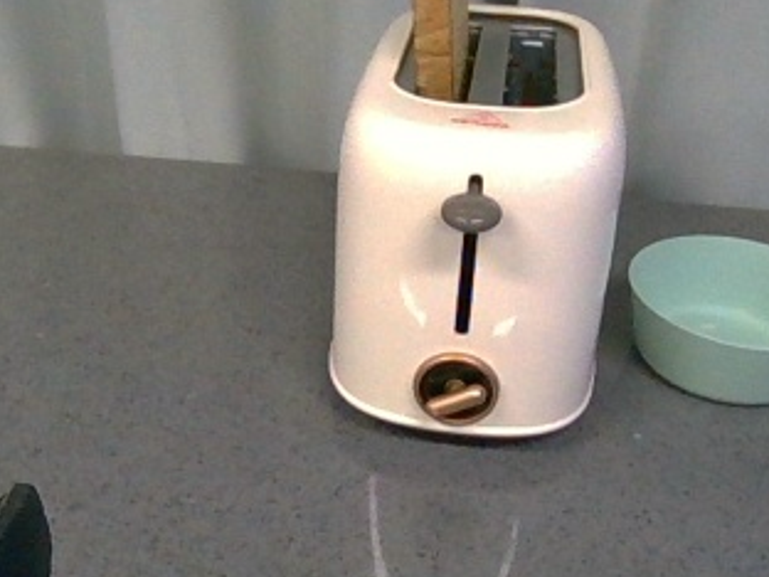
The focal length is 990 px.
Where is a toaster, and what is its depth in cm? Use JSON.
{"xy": [479, 200], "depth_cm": 39.1}
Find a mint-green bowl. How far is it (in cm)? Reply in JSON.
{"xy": [743, 319], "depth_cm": 58.5}
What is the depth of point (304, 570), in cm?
41.4
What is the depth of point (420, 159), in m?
0.409
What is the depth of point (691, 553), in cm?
42.6
